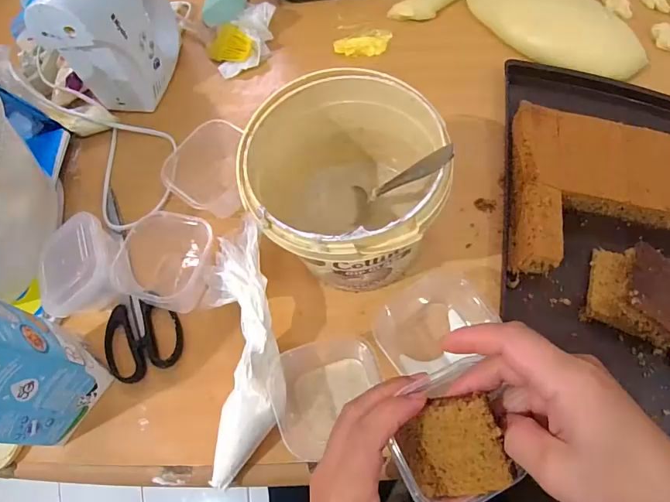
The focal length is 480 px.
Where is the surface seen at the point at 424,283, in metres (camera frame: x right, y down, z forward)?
(0.071, 0.026, 0.372)

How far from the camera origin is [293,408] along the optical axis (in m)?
0.34

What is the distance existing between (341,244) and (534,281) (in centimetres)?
18.2

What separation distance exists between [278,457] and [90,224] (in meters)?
0.25

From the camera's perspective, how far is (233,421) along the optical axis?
1.035 ft

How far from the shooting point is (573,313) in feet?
1.13

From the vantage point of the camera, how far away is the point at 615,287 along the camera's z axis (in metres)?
0.33

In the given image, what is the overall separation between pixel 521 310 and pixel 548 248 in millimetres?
54

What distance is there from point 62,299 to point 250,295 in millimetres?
170

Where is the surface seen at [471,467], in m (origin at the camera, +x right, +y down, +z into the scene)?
(0.072, 0.114, 0.226)

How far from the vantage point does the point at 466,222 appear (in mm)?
389

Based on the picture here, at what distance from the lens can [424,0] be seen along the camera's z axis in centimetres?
47.9

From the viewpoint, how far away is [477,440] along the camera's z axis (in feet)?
0.73

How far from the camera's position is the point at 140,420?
1.196ft

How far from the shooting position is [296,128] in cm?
32.9

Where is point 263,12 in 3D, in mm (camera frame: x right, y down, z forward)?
(-84, -272, 485)

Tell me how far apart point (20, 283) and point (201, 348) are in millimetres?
194
